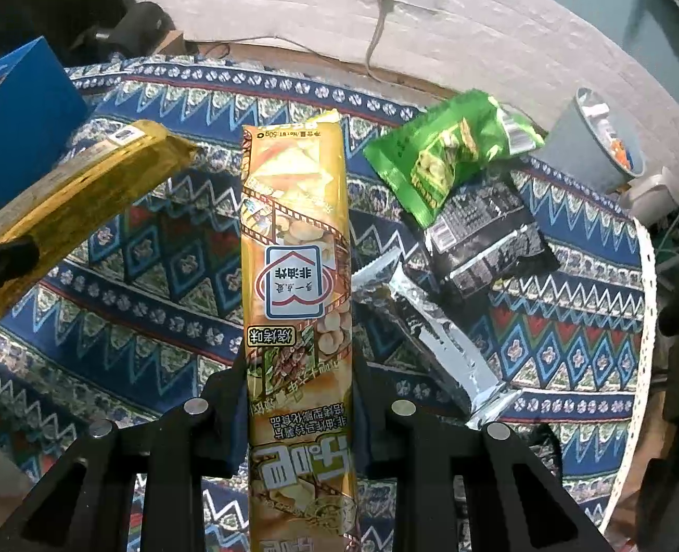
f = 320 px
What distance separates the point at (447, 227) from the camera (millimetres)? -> 206 millimetres
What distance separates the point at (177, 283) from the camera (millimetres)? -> 201 millimetres
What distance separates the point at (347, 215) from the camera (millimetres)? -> 111 millimetres
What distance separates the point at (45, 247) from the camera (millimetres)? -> 106 millimetres
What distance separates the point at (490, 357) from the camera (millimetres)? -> 219 millimetres
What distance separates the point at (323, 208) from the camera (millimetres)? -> 108 millimetres
